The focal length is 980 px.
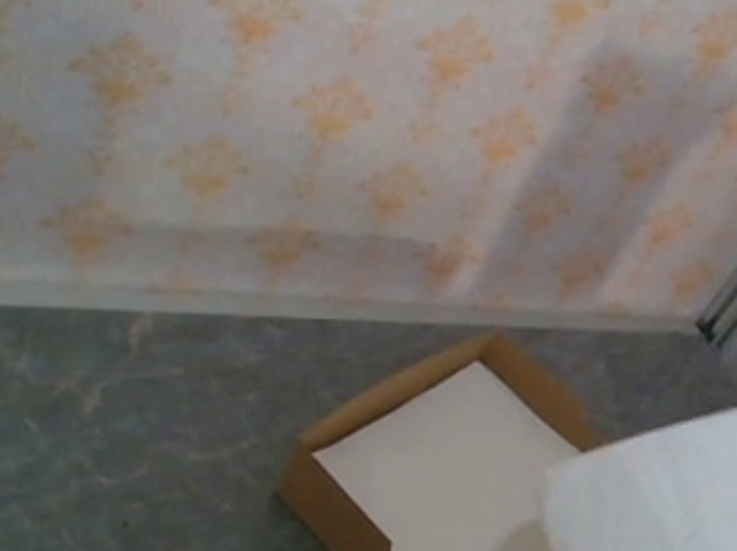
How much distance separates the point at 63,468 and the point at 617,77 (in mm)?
482

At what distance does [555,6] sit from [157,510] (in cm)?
42.9

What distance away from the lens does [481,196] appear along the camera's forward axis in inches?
31.16

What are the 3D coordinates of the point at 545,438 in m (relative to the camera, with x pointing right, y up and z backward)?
(0.133, -0.122, -0.714)

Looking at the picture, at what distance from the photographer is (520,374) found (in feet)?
2.41

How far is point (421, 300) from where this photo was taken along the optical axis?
0.85 metres

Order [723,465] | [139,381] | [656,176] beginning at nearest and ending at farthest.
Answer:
[723,465], [139,381], [656,176]

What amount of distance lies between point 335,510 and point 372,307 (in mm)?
256

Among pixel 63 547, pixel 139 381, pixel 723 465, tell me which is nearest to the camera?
pixel 723 465

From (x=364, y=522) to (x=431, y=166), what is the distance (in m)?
0.30

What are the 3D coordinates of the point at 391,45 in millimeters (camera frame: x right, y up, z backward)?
(18, 156, -673)

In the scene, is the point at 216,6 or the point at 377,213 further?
the point at 377,213

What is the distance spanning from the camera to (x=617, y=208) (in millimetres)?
850

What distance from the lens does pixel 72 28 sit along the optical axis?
0.61 meters

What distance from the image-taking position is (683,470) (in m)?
0.23

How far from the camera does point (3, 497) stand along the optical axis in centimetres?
56.9

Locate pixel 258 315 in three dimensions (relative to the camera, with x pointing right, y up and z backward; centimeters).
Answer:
(-8.1, -3.1, -75.4)

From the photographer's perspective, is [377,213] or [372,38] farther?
[377,213]

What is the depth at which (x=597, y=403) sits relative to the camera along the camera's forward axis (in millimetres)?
809

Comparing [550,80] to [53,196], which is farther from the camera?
[550,80]

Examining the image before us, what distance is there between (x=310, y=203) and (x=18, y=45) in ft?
0.75

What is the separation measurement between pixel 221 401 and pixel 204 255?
0.422ft

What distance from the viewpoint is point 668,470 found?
0.739ft
